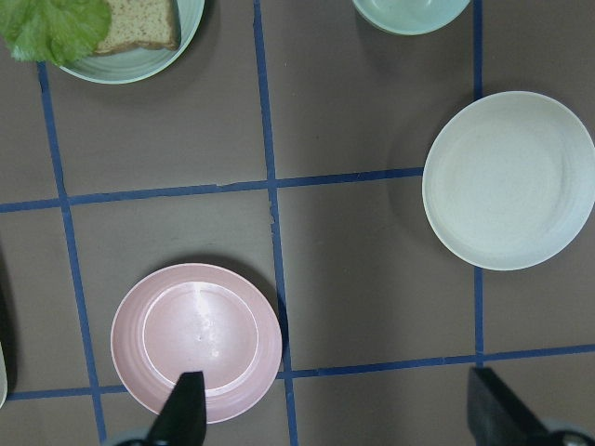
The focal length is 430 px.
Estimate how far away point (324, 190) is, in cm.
50.6
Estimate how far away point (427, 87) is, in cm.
48.9
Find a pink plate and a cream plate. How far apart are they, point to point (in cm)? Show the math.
Pink plate: at (192, 316), depth ≈ 52.8 cm
Cream plate: at (509, 186), depth ≈ 50.5 cm
Difference in the image plane ≈ 40.9 cm
Depth difference = 52.8 − 50.5 = 2.3 cm
Straight-line distance = √(difference in the image plane² + depth difference²) = √(40.9² + 2.3²) = 41.0 cm
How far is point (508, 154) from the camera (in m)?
0.499
